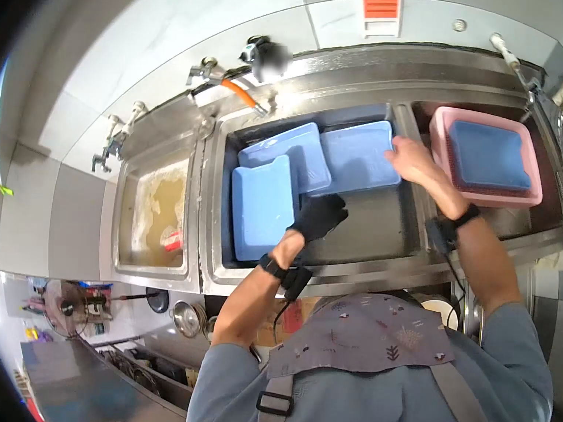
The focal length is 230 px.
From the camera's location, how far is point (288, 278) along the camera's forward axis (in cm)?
40.0

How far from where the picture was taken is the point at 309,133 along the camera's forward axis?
655mm

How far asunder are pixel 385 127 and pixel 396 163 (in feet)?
0.913

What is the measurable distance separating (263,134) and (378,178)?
0.385 meters

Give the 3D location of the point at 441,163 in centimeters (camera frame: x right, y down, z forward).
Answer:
(41.1, -12.9, 47.3)

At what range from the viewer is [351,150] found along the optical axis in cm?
64.2

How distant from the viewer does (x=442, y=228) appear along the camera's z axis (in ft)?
1.018

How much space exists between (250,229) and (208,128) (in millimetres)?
357

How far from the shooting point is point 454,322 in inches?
28.15

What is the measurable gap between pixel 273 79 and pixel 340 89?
0.193 m

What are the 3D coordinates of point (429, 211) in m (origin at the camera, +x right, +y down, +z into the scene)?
(0.332, 0.000, 0.433)

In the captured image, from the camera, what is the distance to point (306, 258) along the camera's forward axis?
0.626 m

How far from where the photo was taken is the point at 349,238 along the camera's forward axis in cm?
60.9

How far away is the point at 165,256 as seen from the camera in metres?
0.802

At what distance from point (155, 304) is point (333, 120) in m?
2.448

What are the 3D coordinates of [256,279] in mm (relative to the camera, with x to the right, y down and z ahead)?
(-46, 121, 387)

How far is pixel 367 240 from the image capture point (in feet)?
1.961

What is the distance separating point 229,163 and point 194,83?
29.4 cm
